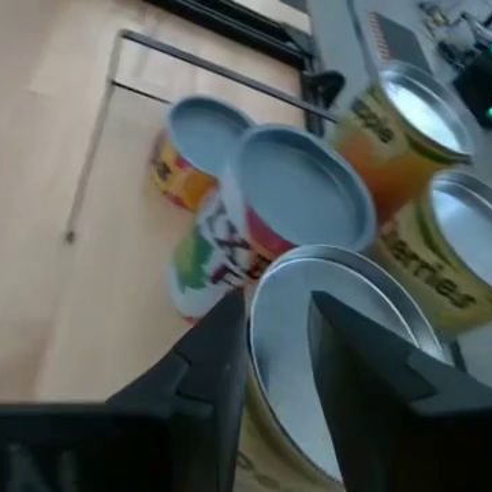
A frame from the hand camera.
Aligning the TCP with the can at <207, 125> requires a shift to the left.
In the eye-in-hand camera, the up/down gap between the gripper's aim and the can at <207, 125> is 3.1 cm up.
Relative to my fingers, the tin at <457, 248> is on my right.
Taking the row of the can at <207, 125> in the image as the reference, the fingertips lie below it.
